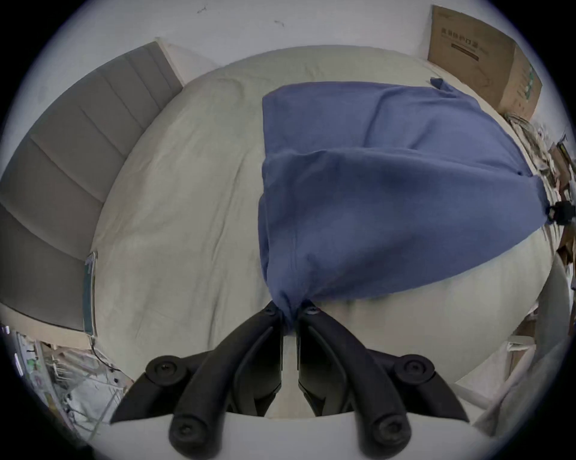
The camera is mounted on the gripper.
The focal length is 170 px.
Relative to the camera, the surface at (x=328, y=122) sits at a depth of 7 inches.
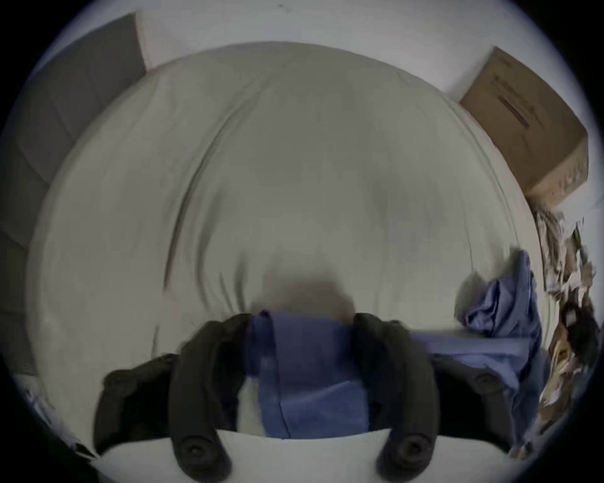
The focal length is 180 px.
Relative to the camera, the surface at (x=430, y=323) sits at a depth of 4 inches.
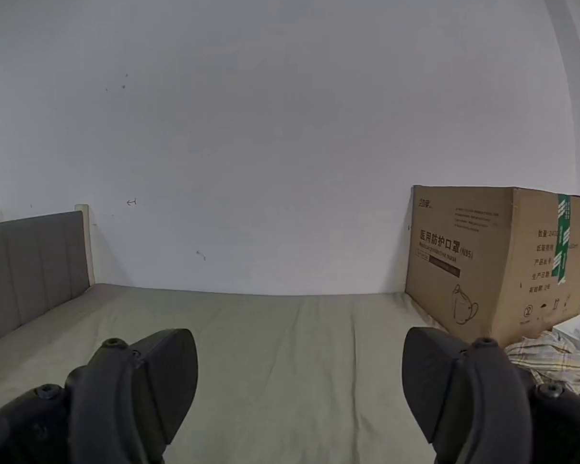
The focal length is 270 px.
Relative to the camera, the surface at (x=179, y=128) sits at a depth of 41 inches.
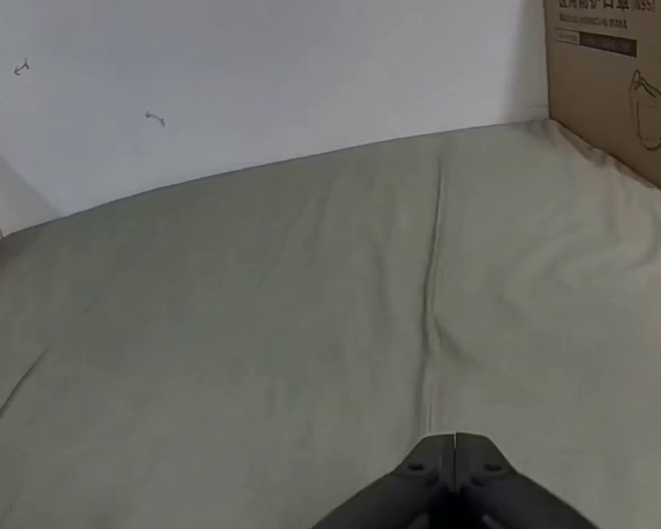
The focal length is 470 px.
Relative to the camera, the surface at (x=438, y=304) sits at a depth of 18 inches.
